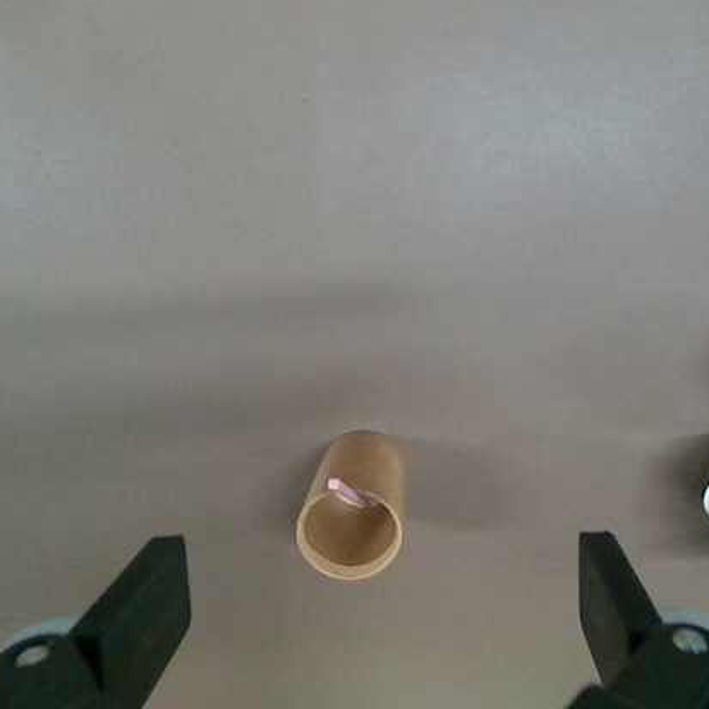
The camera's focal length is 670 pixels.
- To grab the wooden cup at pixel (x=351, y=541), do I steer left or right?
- left
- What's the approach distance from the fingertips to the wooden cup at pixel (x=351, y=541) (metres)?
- 0.365 meters
